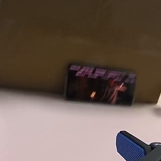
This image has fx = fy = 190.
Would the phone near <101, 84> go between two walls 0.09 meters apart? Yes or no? yes
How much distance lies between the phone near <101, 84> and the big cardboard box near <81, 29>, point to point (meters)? 0.120 meters
